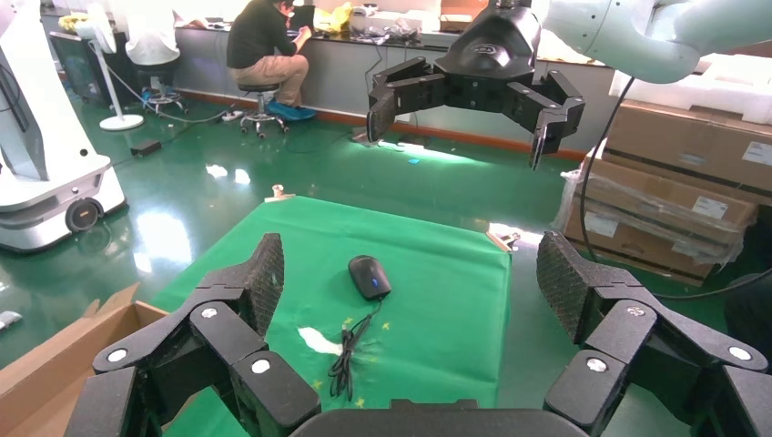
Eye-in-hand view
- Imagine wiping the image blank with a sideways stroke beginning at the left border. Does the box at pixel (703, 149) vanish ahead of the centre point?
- No.
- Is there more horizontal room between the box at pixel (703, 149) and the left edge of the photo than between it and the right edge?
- Yes.
